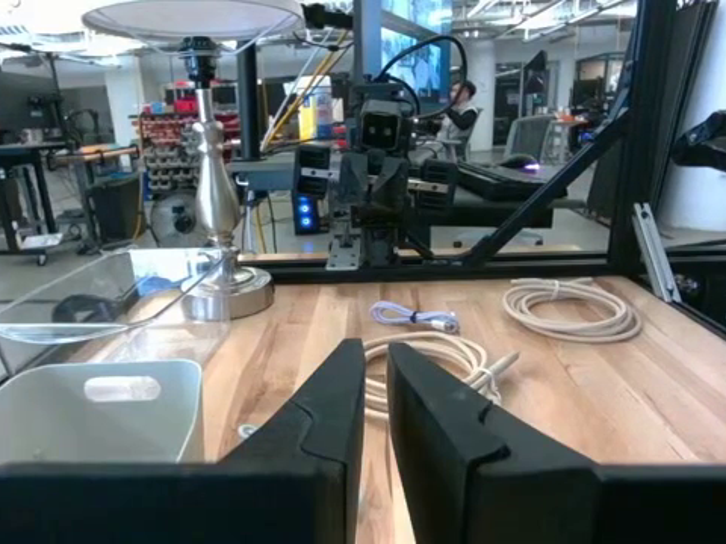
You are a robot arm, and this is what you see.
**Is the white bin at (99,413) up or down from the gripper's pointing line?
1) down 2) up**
1

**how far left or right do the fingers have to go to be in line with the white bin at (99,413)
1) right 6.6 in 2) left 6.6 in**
2

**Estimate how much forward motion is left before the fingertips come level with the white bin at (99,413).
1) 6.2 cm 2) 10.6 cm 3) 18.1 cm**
3

